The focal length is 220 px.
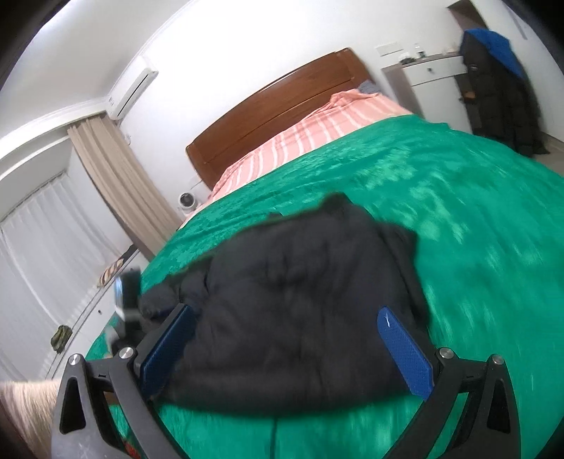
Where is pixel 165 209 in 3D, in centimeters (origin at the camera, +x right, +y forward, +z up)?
(-147.4, 232.8, 40.7)

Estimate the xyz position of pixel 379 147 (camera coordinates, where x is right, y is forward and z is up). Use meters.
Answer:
(0.267, 0.525, 0.268)

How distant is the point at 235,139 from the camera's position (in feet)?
5.696

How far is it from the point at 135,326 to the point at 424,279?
1.094 feet

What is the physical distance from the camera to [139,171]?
208.7cm

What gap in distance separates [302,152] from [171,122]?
5.261ft

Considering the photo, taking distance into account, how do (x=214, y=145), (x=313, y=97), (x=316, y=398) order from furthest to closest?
(x=214, y=145) > (x=313, y=97) > (x=316, y=398)

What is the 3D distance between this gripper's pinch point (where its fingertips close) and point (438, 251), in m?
0.177

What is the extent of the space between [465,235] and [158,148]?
2.679 metres

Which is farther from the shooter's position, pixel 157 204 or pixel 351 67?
pixel 157 204

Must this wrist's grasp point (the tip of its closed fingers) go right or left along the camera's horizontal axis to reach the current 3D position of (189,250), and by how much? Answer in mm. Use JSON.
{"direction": "left", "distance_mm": 379}

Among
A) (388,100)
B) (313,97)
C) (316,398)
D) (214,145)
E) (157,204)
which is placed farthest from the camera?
(157,204)

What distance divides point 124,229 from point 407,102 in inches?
116.61

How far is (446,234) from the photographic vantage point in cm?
19.6

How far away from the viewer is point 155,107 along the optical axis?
1684mm

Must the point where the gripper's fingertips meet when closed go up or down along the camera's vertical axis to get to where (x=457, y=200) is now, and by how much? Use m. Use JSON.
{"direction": "up", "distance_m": 0.092}

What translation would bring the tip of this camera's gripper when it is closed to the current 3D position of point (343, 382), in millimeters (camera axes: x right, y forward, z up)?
(39, -9, -60)

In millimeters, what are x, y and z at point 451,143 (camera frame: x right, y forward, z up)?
(333, 298, 197)

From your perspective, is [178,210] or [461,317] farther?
[178,210]

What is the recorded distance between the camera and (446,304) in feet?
0.465

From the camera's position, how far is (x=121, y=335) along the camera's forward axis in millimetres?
191

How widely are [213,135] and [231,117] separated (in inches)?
10.30

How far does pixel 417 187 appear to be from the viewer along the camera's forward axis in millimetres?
287

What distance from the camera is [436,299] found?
152mm

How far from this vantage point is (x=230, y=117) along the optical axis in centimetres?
164.6

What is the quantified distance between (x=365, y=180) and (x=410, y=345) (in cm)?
40.1
